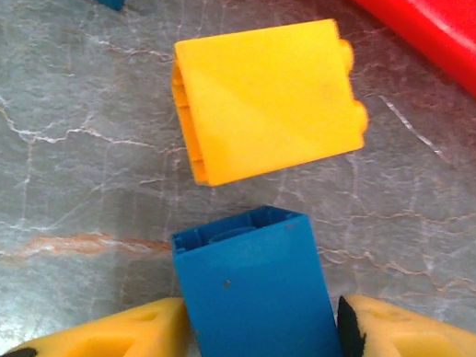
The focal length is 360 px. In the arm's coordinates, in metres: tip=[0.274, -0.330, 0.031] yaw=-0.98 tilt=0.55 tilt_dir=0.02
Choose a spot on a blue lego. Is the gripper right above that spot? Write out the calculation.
Blue lego: at (251, 277)
Where the gripper would land: (260, 315)
Gap right in the image ~ -0.006 m
Gap up in the image ~ 0.014 m
Image right, in the arm's axes = (cos(yaw), sin(yaw)) = (cos(-0.98), sin(-0.98)) = (0.557, -0.830)
Image up, in the arm's axes = (-sin(yaw), cos(yaw)) = (0.830, 0.557)
Move = gap right * image right + gap up * image up = -0.006 * (0.557, -0.830) + 0.014 * (0.830, 0.557) = (0.008, 0.013) m
New position = tip + move = (0.274, -0.330) + (0.008, 0.013) = (0.282, -0.317) m
Distance to move = sqrt(0.008**2 + 0.013**2) = 0.015 m
Lined up (within 0.02 m)? 0.015 < 0.02, so yes
